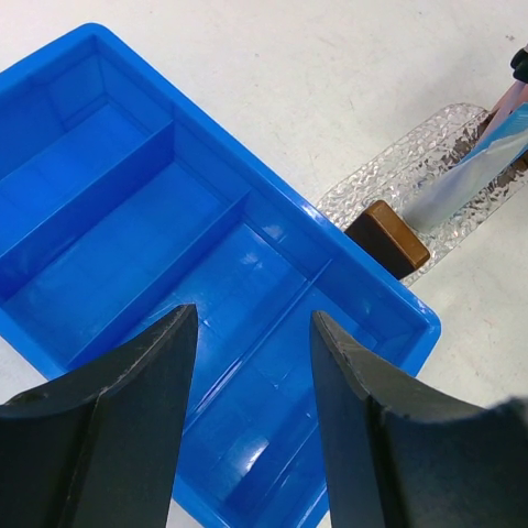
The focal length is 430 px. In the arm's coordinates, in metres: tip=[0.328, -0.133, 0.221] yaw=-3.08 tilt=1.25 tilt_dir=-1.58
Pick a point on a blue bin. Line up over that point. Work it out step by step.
Blue bin: pixel (86, 204)
Where the gripper would land: (208, 379)
Offset right in the picture ≈ -0.101 m
Offset up in the picture ≈ 0.119 m
Picture right, in the arm's axes = (cos(yaw), sin(yaw)) = (cos(-3.08), sin(-3.08)) = (-0.998, -0.062)
Picture up, in the arm's axes = (-sin(yaw), cos(yaw)) = (0.062, -0.998)
Move = offset right × picture right + offset up × picture up = -0.101 × (-0.998, -0.062) + 0.119 × (0.062, -0.998) = (0.108, -0.112) m
New position = tip + move = (0.328, -0.133) + (0.108, -0.112) = (0.436, -0.245) m
Distance to move = √(0.108² + (-0.112)²) = 0.156 m
Lined up before the move (within 0.02 m)? 0.156 ≥ 0.02, so no
